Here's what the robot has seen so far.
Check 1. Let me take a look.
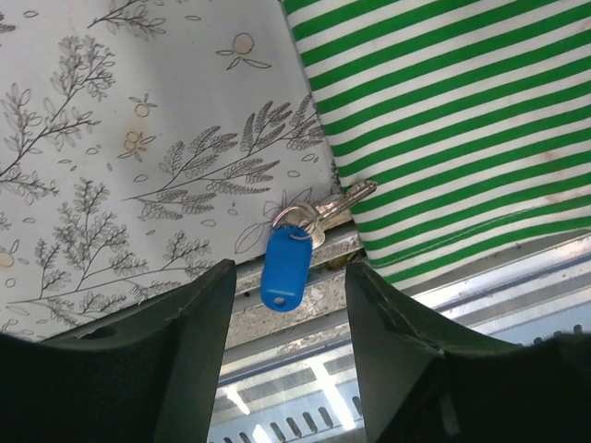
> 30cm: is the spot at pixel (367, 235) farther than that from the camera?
No.
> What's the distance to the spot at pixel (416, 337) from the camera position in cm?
7.5cm.
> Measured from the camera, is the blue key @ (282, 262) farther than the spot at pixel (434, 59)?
Yes.
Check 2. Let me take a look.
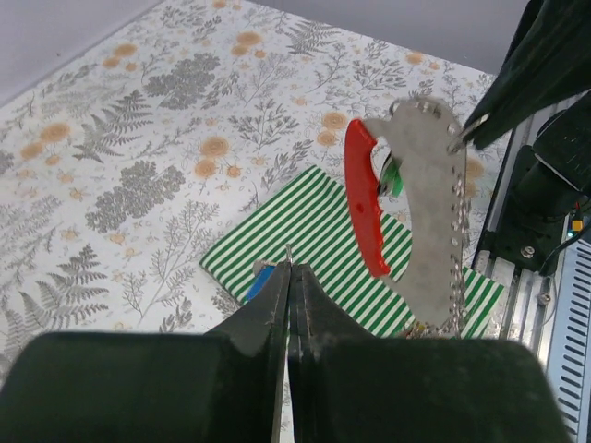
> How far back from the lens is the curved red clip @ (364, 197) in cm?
23.7cm.
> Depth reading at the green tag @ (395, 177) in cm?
19.6cm.
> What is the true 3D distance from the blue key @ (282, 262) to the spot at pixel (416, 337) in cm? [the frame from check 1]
10.5cm.
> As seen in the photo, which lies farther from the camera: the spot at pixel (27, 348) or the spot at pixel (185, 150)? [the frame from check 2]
The spot at pixel (185, 150).
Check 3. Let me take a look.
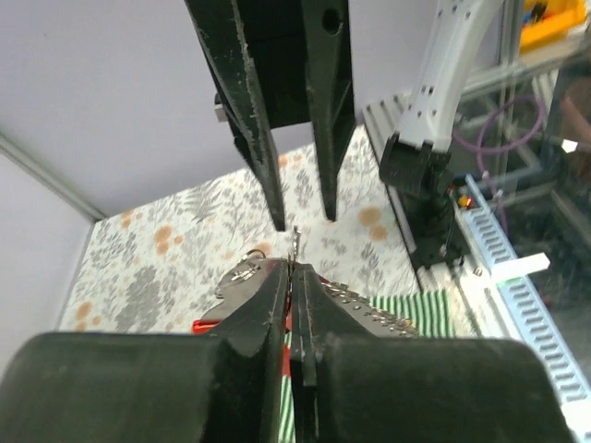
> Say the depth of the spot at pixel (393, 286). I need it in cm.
52.4cm.
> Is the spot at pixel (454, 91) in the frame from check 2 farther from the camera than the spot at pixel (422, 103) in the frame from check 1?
Yes.
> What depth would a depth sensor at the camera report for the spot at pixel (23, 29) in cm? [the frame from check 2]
56.0cm.
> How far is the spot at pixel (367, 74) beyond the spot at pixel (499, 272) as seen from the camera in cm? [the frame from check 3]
25.4cm.
